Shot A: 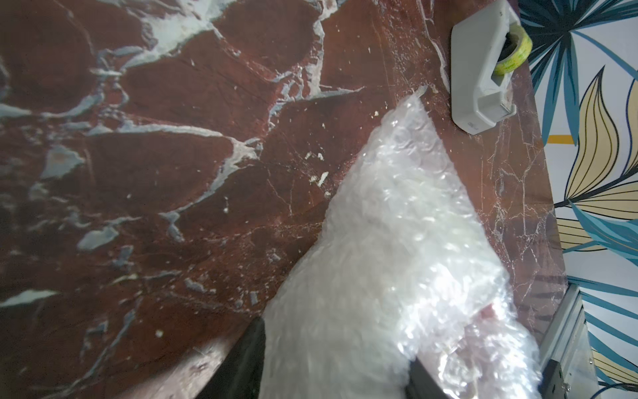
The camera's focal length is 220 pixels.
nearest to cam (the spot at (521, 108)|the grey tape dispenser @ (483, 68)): The grey tape dispenser @ (483, 68).
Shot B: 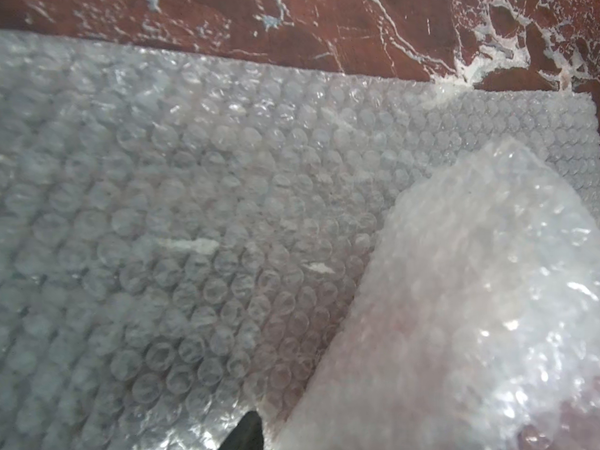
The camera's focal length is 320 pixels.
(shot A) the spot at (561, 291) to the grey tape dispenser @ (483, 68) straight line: 0.437 meters.
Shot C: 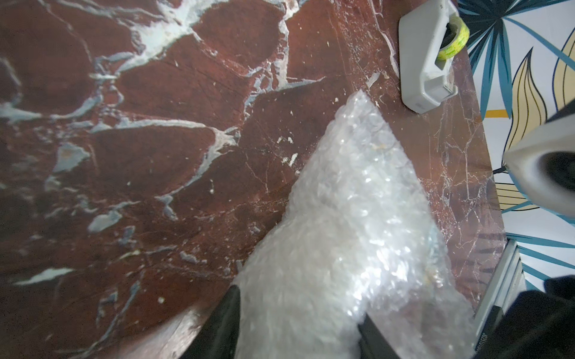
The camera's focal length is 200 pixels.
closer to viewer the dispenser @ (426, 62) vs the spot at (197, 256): The spot at (197, 256).
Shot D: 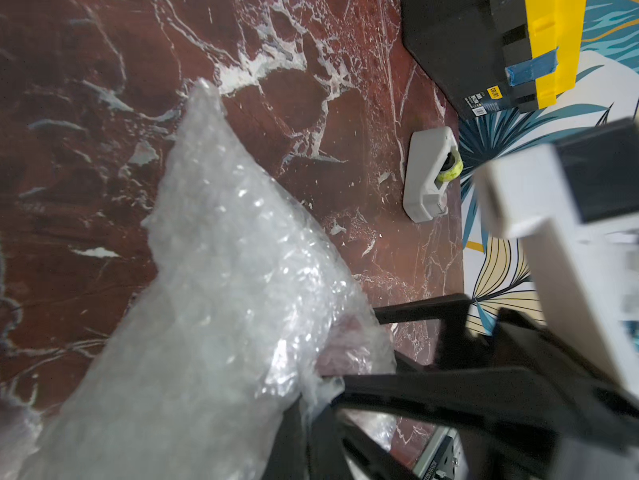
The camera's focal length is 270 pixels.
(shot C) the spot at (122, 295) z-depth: 0.100 meters.
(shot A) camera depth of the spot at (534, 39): 0.431 meters.
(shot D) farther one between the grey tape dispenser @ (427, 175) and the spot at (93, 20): The grey tape dispenser @ (427, 175).
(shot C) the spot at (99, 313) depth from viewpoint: 0.095 meters.
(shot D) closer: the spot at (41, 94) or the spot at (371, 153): The spot at (41, 94).
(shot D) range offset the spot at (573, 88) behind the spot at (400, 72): 0.157 meters.
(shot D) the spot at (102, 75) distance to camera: 0.118 meters.
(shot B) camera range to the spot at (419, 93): 0.172 meters.
